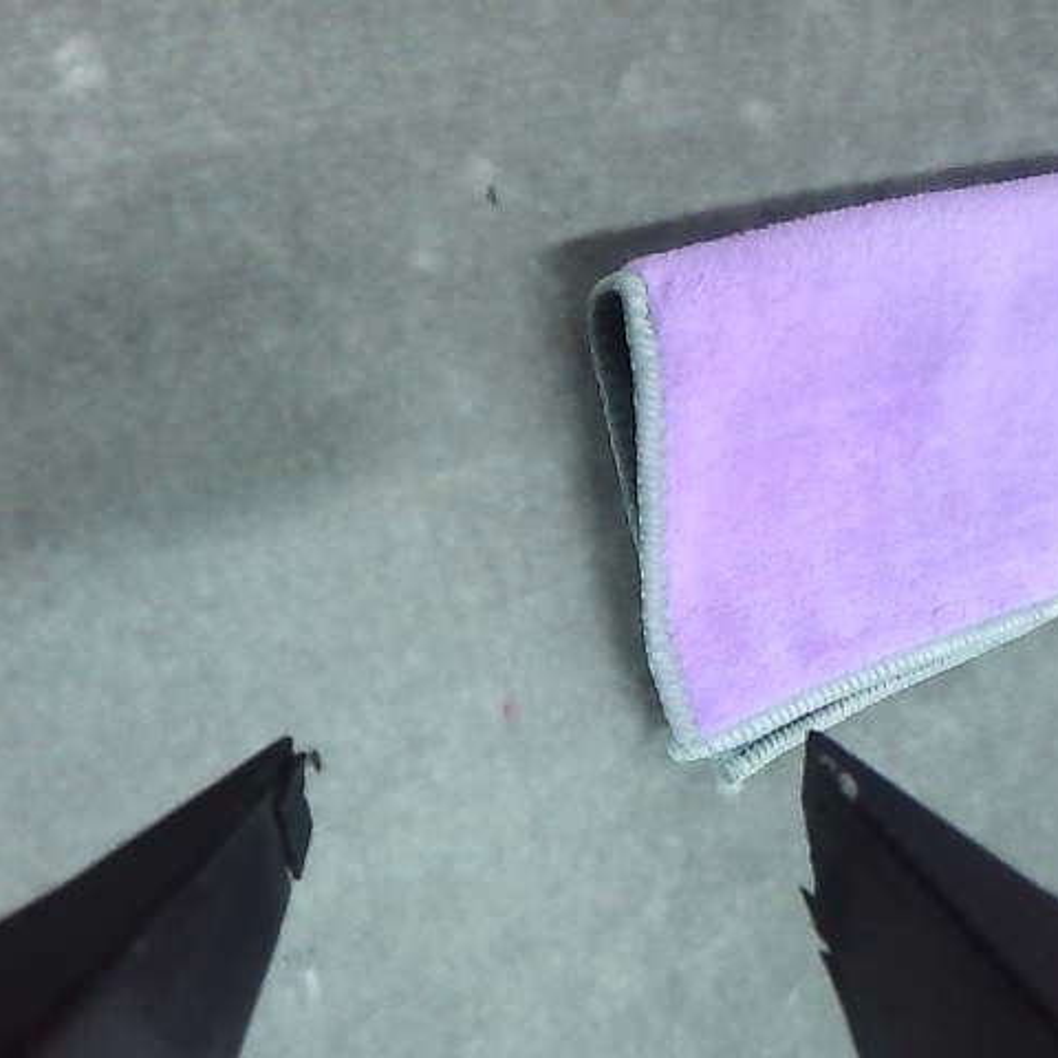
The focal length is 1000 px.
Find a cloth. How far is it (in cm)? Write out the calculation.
Location: (918, 424)
Edges: (900, 198), (982, 652)
Size in pixels = sqrt((982 - 900)^2 + (652 - 198)^2) = 461 px
Physical size ≈ 12.4 cm
Depth = focal length * physical size / size in pixels = 1000 * 12.4 / 461 = 26.9 cm
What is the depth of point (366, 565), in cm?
21.2
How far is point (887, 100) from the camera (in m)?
0.258
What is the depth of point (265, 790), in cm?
10.9
